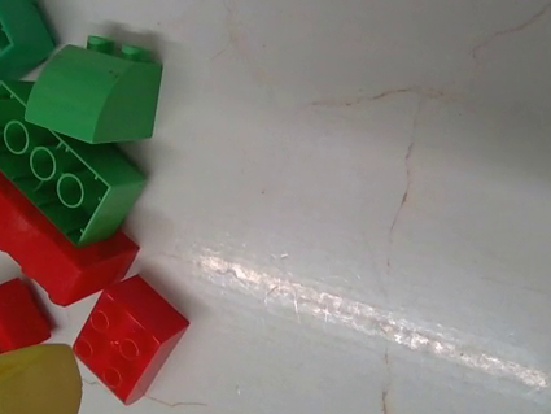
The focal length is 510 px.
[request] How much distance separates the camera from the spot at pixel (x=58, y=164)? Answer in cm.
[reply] roughly 19.6 centimetres
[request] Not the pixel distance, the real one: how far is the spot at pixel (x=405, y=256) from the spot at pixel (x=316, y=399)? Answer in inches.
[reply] roughly 2.6 inches
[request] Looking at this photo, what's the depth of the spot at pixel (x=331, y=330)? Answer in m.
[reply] roughly 0.185 metres
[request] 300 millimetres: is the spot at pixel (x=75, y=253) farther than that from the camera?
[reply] no
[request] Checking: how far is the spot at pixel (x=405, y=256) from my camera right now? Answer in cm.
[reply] roughly 16.8 centimetres
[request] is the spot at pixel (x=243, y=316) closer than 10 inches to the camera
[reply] yes
